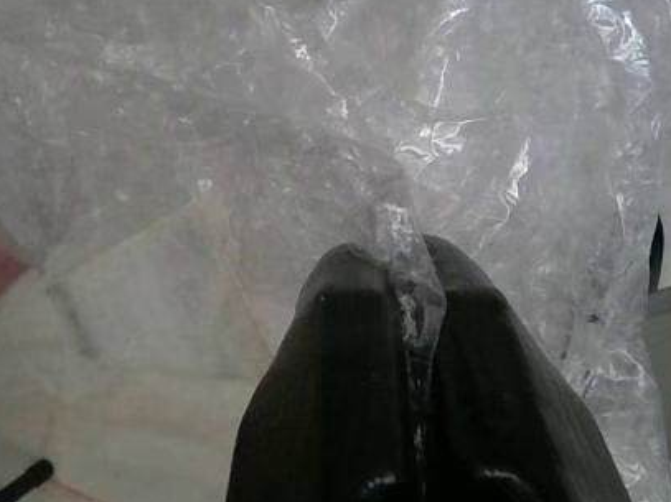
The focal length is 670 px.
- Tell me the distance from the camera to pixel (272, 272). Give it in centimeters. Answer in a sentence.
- I'd say 11.3 centimeters.
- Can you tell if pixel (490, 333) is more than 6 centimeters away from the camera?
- yep
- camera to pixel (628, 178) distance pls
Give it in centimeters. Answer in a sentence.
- Its depth is about 11.5 centimeters.
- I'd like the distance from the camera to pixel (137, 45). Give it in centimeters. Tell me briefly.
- Close to 12.1 centimeters.
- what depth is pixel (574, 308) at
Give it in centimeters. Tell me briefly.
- 11.7 centimeters or so.
